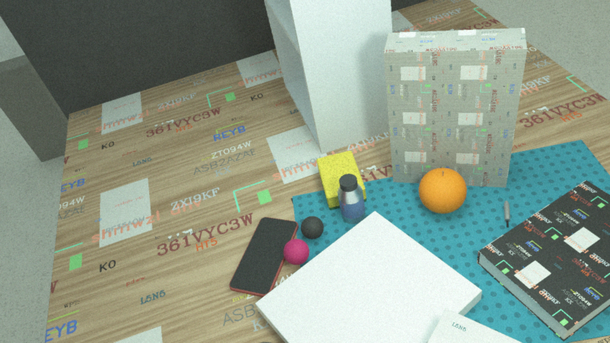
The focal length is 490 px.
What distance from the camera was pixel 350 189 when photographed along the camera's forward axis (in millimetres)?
808

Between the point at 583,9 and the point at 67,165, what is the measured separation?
247.7 centimetres

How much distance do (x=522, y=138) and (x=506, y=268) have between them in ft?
1.07

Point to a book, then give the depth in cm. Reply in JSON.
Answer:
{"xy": [557, 260], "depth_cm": 70.7}

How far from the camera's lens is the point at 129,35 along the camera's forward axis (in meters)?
1.20

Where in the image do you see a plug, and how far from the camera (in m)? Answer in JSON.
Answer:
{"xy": [506, 212], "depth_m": 0.809}

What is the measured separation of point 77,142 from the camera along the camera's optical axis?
1190 mm

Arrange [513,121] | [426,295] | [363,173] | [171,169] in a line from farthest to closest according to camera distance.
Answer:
[171,169]
[363,173]
[513,121]
[426,295]

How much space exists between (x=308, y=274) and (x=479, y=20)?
85.7 centimetres

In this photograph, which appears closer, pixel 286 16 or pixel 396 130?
pixel 396 130

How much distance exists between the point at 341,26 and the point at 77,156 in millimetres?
701

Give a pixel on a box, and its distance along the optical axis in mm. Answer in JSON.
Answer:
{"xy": [454, 102], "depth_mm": 757}

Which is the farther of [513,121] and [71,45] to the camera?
[71,45]

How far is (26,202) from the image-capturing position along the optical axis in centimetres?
215.2

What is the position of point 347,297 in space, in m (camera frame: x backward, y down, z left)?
(-0.731, 0.186, -0.063)

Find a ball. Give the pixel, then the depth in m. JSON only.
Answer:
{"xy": [312, 227], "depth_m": 0.825}

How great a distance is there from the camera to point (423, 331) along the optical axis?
2.207ft

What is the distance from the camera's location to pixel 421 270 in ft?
2.43

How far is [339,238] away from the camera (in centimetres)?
81.1

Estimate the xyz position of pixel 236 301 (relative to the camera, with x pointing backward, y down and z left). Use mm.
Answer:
(-792, 209, 110)

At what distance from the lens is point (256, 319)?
2.503ft
